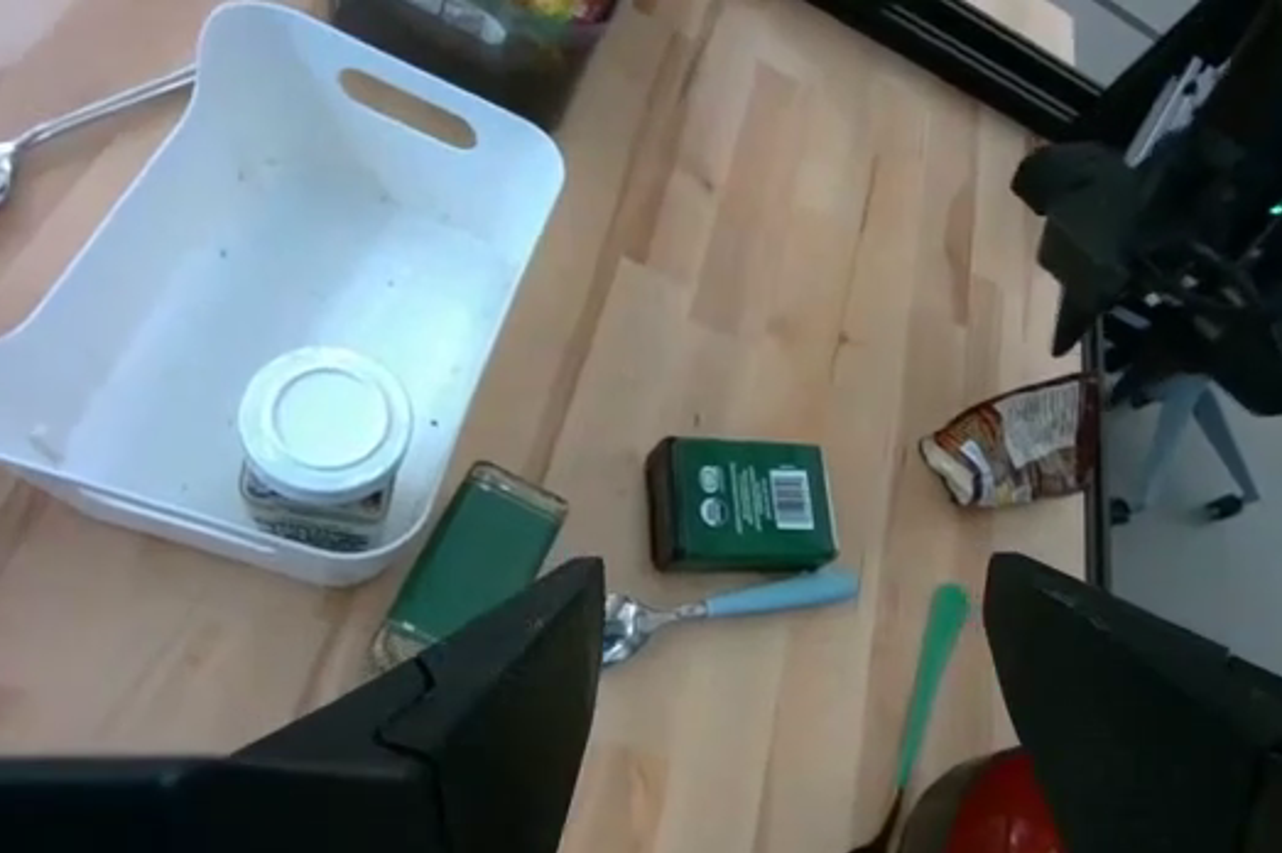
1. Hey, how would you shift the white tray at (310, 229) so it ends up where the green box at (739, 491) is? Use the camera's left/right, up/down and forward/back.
right by 19.2 centimetres, down by 11.8 centimetres, forward by 1.0 centimetres
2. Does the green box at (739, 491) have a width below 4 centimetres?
no
